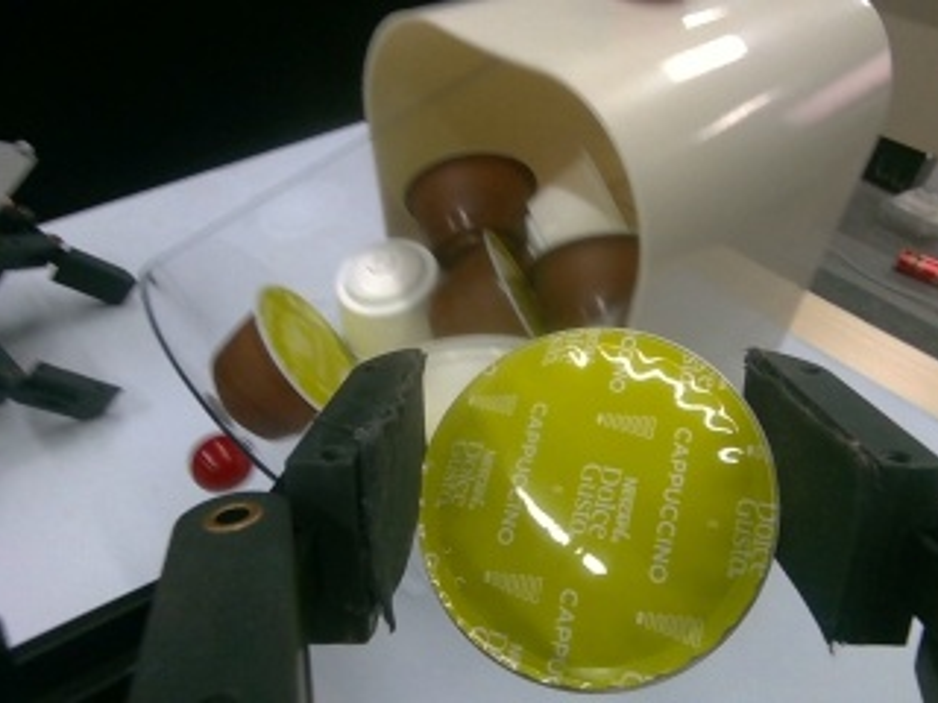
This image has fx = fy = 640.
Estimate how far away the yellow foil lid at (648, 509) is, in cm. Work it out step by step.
Physical size ≈ 4.9 cm
Edges: (423, 509), (778, 509)
Size in the image = 778 - 423 = 355 px
Distance from the camera = focal length × physical size / size in the image = 640 × 4.9 / 355 = 8.8 cm
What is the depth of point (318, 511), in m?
0.070
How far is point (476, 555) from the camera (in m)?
0.088
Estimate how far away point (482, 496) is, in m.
0.090
